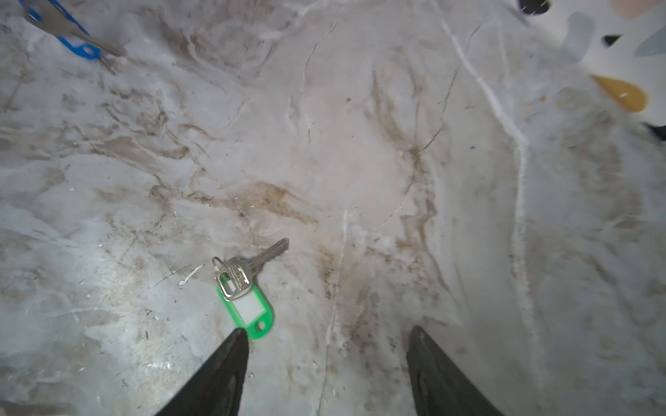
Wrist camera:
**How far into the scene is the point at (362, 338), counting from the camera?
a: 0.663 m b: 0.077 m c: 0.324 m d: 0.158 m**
d

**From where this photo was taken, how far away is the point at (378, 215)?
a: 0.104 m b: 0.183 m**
b

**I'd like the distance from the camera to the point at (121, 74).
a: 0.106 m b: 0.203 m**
b

